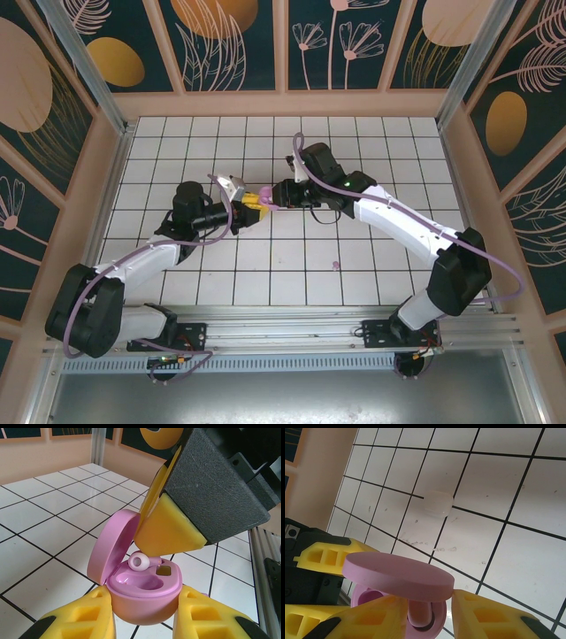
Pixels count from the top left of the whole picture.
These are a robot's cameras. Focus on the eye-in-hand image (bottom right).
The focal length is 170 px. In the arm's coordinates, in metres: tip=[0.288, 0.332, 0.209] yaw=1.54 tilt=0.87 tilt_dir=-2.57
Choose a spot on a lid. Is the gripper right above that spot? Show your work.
Lid: at (399, 575)
Going straight down, the gripper lands at: (430, 599)
Offset right in the picture ≈ 0.002 m
Offset up in the picture ≈ 0.013 m
Picture right, in the arm's axes = (cos(yaw), sin(yaw)) = (cos(1.54), sin(1.54)) = (0.031, 1.000)
Picture up, in the arm's axes = (-sin(yaw), cos(yaw)) = (-1.000, 0.031)
Move = offset right × picture right + offset up × picture up = 0.002 × (0.031, 1.000) + 0.013 × (-1.000, 0.031) = (-0.013, 0.002) m
New position = tip + move = (0.288, 0.332) + (-0.013, 0.002) = (0.275, 0.334) m
Distance to move = √((-0.013)² + 0.002²) = 0.013 m
Lined up (within 0.02 m)? 0.013 < 0.02, so yes
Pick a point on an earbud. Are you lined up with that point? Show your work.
Earbud: at (420, 615)
Going straight down, the gripper lands at: (430, 599)
Offset right in the picture ≈ -0.006 m
Offset up in the picture ≈ -0.008 m
Picture right, in the arm's axes = (cos(yaw), sin(yaw)) = (cos(1.54), sin(1.54)) = (0.031, 1.000)
Picture up, in the arm's axes = (-sin(yaw), cos(yaw)) = (-1.000, 0.031)
Move = offset right × picture right + offset up × picture up = -0.006 × (0.031, 1.000) + (-0.008) × (-1.000, 0.031) = (0.008, -0.006) m
New position = tip + move = (0.288, 0.332) + (0.008, -0.006) = (0.296, 0.326) m
Distance to move = √(0.008² + (-0.006)²) = 0.010 m
Lined up (within 0.02 m)? 0.010 < 0.02, so yes
